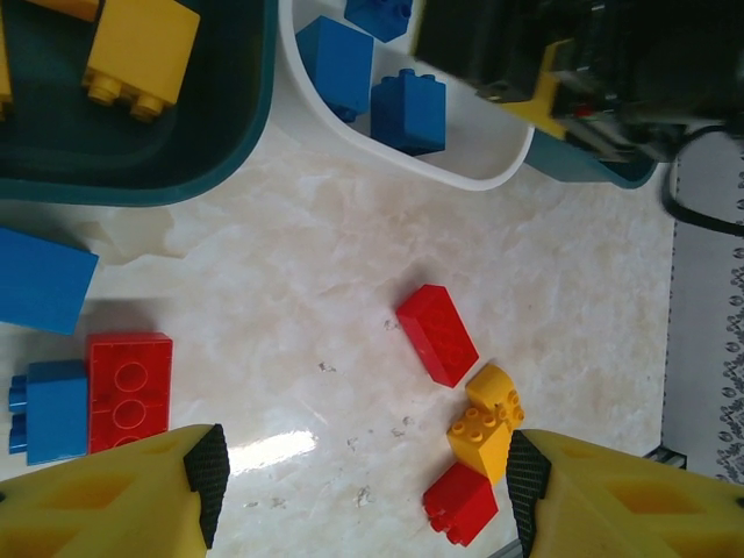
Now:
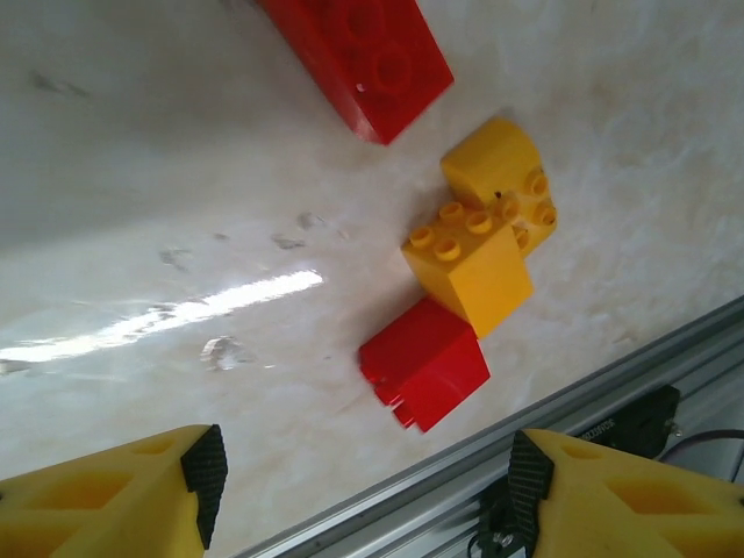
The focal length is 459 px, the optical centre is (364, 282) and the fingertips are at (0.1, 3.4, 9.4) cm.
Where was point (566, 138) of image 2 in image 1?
[523, 369]
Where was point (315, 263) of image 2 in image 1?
[407, 444]
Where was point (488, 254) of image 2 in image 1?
[496, 438]
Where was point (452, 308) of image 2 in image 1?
[477, 469]
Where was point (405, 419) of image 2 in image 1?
[454, 538]
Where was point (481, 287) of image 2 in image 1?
[493, 457]
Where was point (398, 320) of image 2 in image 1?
[443, 476]
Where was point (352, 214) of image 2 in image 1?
[425, 417]
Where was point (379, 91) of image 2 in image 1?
[450, 364]
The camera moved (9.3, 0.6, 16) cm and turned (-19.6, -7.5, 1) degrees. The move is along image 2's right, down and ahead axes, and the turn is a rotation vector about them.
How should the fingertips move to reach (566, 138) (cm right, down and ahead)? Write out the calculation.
In image 1: (523, 369)
Lens distortion: small
With the camera's turn undone = (523, 369) rotated by (19.6, 7.5, -1) degrees = (594, 207)
Shift in y = 207 - 138 = 69 px
Pixels from centre = 207 - 282 = -75 px
Depth = (focal length · move down - pixels from centre · move ahead) / shift = (459 · 0.6 - (-75) · 16) / 69 = (275.4 - (-1200)) / 69 = 1475.4 / 69 = 21.4 cm
Right of the camera = (x - centre x) · depth / focal length = (566 - 364) · 21.4 / 459 = 9.4 cm
Down from the camera = (y - centre y) · depth / focal length = (138 - 282) · 21.4 / 459 = -6.7 cm
From the fingertips = (right, down, depth) - fingertips = (9.4, -6.7, 21.4) - (0.1, 3.4, 9.4) = (9.3, -10.1, 12.0) cm
Between the fingers? no
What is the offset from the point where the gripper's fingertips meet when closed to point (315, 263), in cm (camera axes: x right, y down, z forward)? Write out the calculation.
In image 1: (407, 444)
Lens distortion: small
With the camera's turn undone = (407, 444) rotated by (19.6, 7.5, -1) degrees = (466, 281)
Shift in x = 466 - 315 = 151 px
Pixels from centre = 466 - 364 = 102 px
Depth = (focal length · move right - pixels from centre · move ahead) / shift = (459 · 9.3 - 102 · 16) / 151 = (4268.7 - 1632) / 151 = 2636.7 / 151 = 17.5 cm
Right of the camera = (x - centre x) · depth / focal length = (315 - 364) · 17.5 / 459 = -1.9 cm
Down from the camera = (y - centre y) · depth / focal length = (263 - 282) · 17.5 / 459 = -0.7 cm
From the fingertips = (right, down, depth) - fingertips = (-1.9, -0.7, 17.5) - (0.1, 3.4, 9.4) = (-2.0, -4.1, 8.1) cm
Between the fingers? no
